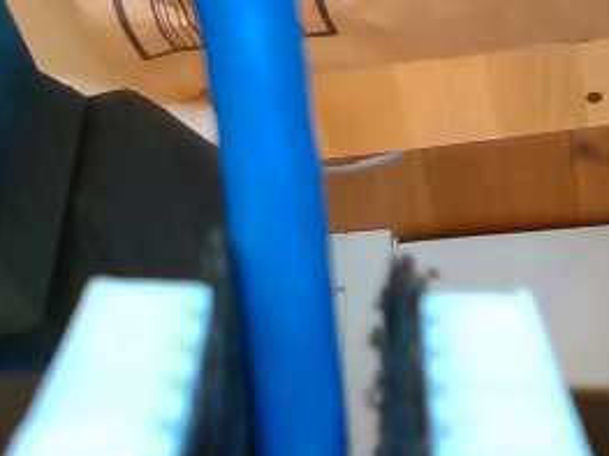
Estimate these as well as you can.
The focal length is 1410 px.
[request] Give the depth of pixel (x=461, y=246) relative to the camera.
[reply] ~228.2 cm
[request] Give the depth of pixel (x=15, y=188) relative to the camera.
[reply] ~102.9 cm
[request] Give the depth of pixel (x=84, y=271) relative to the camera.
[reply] ~112.3 cm
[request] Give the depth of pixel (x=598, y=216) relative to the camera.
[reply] ~224.8 cm
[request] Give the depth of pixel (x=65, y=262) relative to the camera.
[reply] ~109.3 cm
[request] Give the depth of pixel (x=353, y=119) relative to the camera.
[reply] ~66.6 cm
